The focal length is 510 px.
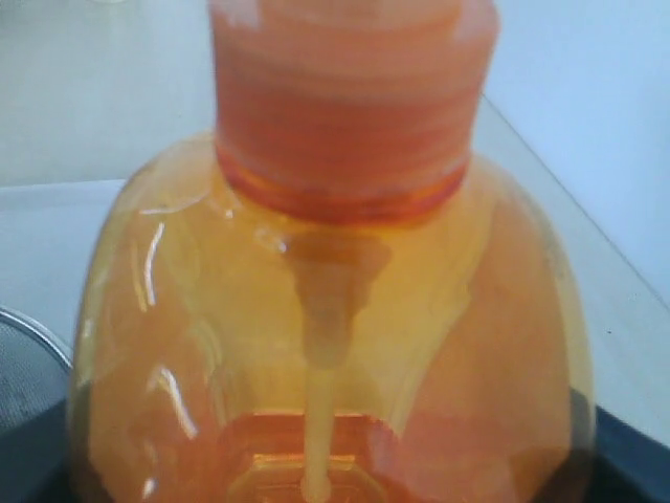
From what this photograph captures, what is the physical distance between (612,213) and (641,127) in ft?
0.218

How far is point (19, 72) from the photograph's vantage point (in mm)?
538

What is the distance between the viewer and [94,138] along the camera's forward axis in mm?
454

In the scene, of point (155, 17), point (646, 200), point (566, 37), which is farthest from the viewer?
point (155, 17)

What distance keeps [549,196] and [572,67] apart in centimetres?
10.3

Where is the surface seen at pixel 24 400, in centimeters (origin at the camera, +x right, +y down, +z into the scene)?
(-13.1, 7.3, 22.1)

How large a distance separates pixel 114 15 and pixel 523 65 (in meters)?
0.518

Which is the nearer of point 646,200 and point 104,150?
point 646,200

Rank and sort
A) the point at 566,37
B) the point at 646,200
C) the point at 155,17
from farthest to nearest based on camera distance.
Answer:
1. the point at 155,17
2. the point at 566,37
3. the point at 646,200

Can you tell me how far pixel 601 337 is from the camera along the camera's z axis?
12.50 inches

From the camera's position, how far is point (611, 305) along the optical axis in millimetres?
339

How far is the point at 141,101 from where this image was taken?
512 mm

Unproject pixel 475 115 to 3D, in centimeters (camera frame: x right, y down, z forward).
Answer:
(14.4, -11.5, 52.6)

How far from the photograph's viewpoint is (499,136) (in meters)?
0.499

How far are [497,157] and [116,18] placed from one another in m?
0.515

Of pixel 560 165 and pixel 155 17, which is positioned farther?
pixel 155 17

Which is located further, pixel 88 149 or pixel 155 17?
pixel 155 17

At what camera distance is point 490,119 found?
52.4 centimetres

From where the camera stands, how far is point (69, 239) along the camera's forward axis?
0.357 metres

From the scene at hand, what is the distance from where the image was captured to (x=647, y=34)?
1.087ft

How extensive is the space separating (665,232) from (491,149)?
177 mm

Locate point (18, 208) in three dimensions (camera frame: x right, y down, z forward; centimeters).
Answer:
(-22.8, -1.5, 37.7)
